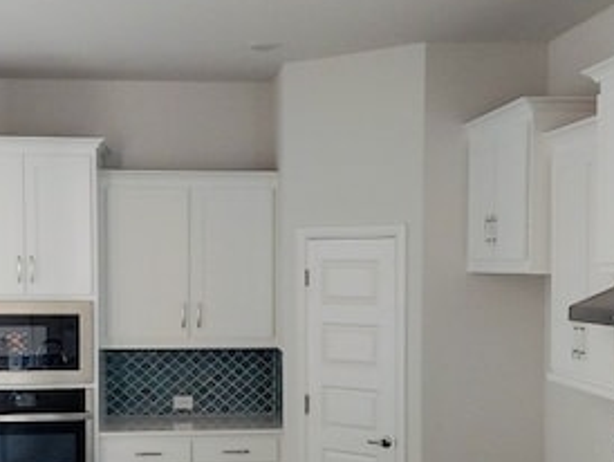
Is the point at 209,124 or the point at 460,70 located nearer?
the point at 460,70

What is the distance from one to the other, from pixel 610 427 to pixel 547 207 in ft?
3.34

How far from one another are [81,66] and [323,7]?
6.14ft

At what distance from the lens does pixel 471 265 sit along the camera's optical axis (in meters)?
5.38

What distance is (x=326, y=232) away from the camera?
5.81 meters

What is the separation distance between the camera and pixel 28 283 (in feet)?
19.0

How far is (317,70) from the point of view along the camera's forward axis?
5.89 m

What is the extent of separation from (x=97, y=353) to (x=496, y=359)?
2.20 m

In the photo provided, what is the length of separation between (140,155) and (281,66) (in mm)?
1118

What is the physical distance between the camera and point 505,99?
217 inches

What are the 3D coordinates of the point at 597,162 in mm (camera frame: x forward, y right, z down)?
(3852, 1035, -239)

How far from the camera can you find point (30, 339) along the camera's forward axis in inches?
228

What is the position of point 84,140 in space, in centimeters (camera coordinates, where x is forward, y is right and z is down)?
(590, -126, -51)

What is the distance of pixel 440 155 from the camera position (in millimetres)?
5478

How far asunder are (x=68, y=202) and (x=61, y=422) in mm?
1237

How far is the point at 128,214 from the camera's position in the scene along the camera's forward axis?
6156 mm

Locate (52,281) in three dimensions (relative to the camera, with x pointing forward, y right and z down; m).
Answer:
(5.84, -1.44, 0.28)

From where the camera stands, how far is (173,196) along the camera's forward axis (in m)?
6.20

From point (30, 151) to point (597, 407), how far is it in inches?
130

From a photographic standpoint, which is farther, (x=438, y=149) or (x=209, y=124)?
(x=209, y=124)

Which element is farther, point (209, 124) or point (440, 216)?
point (209, 124)
